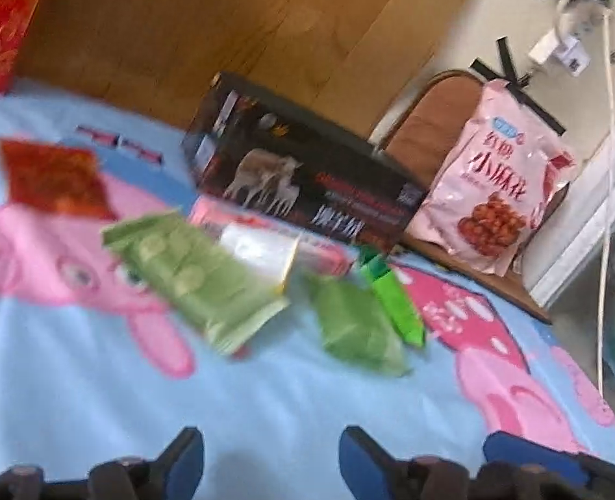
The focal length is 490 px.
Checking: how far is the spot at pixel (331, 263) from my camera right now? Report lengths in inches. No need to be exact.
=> Approx. 13 inches
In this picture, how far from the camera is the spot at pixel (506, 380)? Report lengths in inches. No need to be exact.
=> Approx. 15 inches
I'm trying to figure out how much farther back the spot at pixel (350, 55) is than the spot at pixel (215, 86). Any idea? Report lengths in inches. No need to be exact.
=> Approx. 5 inches
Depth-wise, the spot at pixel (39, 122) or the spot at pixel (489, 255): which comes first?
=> The spot at pixel (39, 122)
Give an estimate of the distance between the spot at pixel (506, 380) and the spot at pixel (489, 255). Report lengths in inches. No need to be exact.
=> Approx. 11 inches
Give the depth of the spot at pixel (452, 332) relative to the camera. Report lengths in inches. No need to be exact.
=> Approx. 16 inches
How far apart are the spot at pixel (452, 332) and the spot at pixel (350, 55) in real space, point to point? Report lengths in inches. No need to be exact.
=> Approx. 13 inches
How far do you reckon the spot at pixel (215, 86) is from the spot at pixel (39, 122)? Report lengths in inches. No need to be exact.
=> Approx. 6 inches
